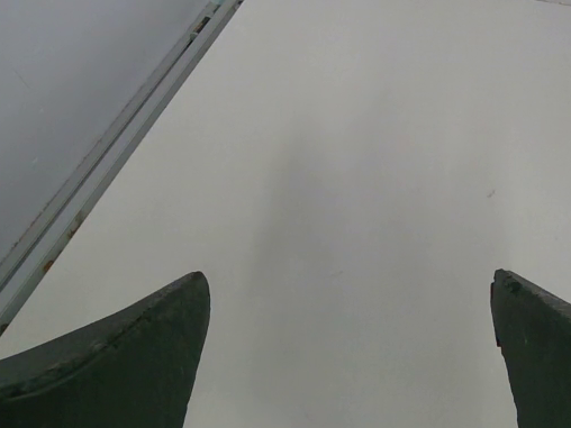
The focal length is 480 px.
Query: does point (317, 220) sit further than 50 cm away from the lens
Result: Nope
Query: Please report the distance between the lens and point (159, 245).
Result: It's roughly 30.3 cm from the lens.
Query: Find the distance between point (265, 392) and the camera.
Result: The depth is 24.3 cm.
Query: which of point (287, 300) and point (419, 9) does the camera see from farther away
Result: I think point (419, 9).
